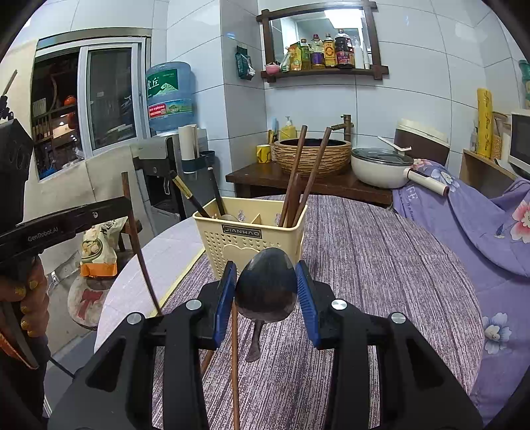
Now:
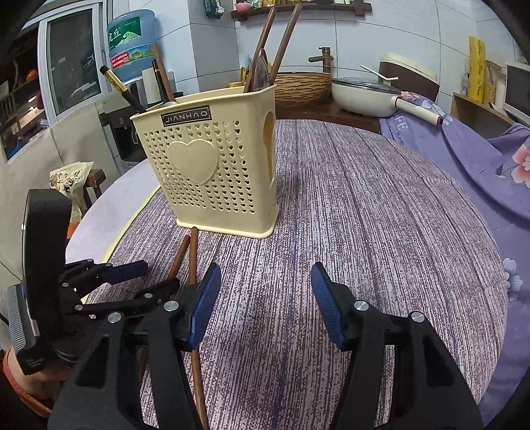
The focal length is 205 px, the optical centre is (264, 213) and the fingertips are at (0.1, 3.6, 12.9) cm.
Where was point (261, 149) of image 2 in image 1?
[293, 260]
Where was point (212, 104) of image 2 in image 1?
[263, 229]
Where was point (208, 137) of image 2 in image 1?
[257, 248]
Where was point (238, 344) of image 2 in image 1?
[267, 382]
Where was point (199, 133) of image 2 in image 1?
[251, 244]
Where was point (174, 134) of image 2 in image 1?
[231, 239]
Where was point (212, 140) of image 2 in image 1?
[260, 250]
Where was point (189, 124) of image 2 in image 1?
[244, 237]
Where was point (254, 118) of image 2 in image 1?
[292, 244]
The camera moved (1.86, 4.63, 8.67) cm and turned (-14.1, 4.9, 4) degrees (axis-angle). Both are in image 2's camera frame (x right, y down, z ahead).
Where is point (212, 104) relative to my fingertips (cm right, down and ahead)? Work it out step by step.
Same point in image 1: (263, 229)
Lens distortion: too large to triangulate
Depth by eye ≈ 13.6 cm
Right of the camera ≈ -4.0 cm
Down from the camera ≈ -8.3 cm
Offset = (right, down, depth) - fingertips = (-4.0, -8.3, 13.6) - (0.1, 3.6, 12.9) = (-4.1, -11.9, 0.7) cm
Would closing now pinch that exact spot? no
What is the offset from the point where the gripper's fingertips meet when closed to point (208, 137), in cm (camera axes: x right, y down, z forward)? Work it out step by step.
Same point in image 1: (257, 248)
Lens distortion: too large to triangulate
Depth by eye ≈ 15.7 cm
Right of the camera ≈ -4.7 cm
Down from the camera ≈ -6.3 cm
Offset = (right, down, depth) - fingertips = (-4.7, -6.3, 15.7) - (0.1, 3.6, 12.9) = (-4.8, -9.9, 2.8) cm
Would closing now pinch that exact spot? no
